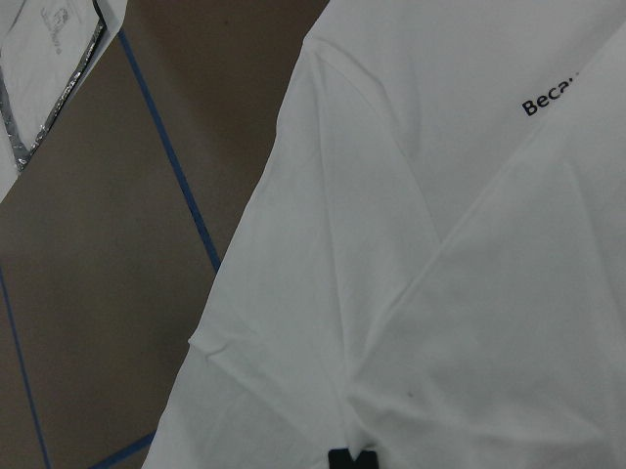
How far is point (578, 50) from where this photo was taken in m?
0.249

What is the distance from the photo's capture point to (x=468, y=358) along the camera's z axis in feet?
0.890

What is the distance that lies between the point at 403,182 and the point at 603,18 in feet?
0.463

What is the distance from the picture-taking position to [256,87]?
0.383 metres

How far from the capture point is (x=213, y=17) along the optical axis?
41.2 centimetres

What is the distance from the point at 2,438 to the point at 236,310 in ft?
1.701

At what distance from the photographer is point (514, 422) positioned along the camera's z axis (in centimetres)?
25.6

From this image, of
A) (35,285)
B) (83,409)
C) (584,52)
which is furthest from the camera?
(35,285)

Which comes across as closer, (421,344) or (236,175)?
(421,344)

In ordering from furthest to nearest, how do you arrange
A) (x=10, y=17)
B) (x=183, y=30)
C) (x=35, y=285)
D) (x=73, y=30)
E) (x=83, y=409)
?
1. (x=10, y=17)
2. (x=73, y=30)
3. (x=35, y=285)
4. (x=83, y=409)
5. (x=183, y=30)

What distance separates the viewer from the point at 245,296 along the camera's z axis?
1.262 ft

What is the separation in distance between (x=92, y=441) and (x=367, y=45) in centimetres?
51.2

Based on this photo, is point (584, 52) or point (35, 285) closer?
point (584, 52)

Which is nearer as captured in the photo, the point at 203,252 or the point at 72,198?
the point at 203,252

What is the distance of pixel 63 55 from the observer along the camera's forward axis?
0.754m

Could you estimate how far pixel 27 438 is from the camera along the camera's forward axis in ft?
1.991

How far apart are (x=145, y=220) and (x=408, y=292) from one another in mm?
295

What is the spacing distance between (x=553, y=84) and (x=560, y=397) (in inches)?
6.91

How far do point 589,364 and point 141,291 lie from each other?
39.7cm

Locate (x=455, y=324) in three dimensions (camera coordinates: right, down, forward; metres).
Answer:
(0.087, 0.056, 0.278)

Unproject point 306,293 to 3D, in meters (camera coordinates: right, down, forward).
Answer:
(-0.006, 0.047, 0.350)

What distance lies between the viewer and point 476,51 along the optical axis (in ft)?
0.920

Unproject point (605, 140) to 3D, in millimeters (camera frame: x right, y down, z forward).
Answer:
(156, -50, 241)
